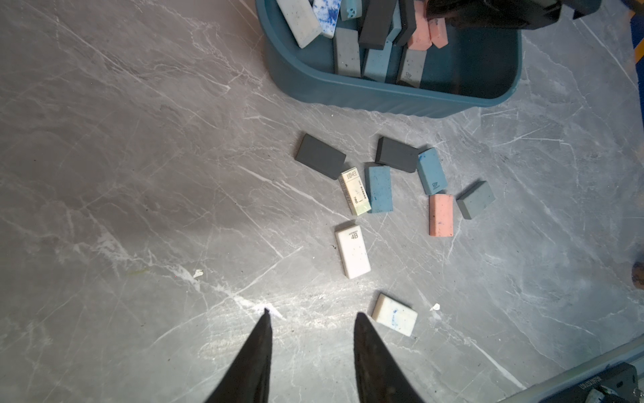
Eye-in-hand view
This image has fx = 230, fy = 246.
Prompt: width check, the blue eraser at x=430, y=170 vs 6 cm: is it wider
(A) No
(B) Yes
Response: (A) No

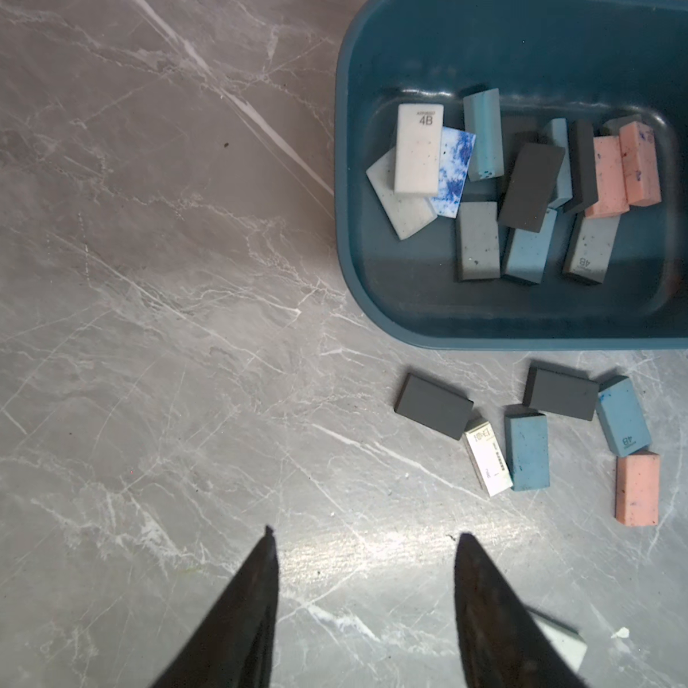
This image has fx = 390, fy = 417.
Prompt: width check, the small white eraser at x=418, y=118 vs 1 cm: is it wider
(A) Yes
(B) No
Response: (A) Yes

